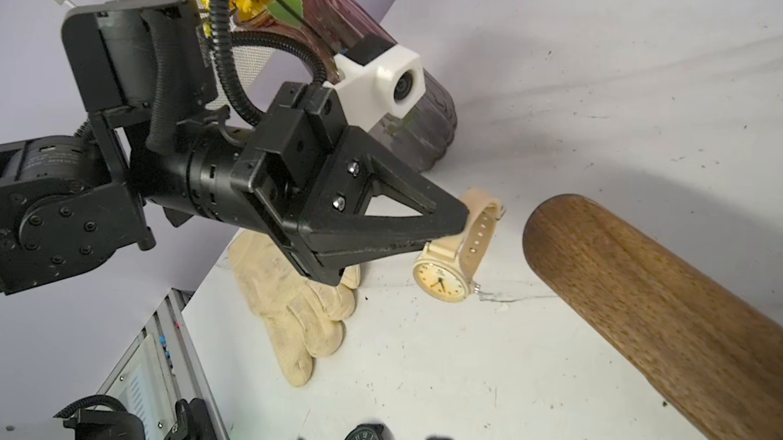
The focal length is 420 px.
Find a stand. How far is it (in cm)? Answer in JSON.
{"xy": [714, 351], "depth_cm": 17.3}
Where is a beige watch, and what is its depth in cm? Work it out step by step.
Pixel: (443, 272)
Endpoints: (436, 298), (477, 190)
Size in pixels = sqrt((477 - 436)**2 + (298 - 190)**2) = 116 px
Real size ~ 5.8 cm
Distance from the camera = focal length * real size / size in pixels = 420 * 5.8 / 116 = 21.0 cm
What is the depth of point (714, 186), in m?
0.27
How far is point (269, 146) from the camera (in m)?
0.20
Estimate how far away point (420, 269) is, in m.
0.21
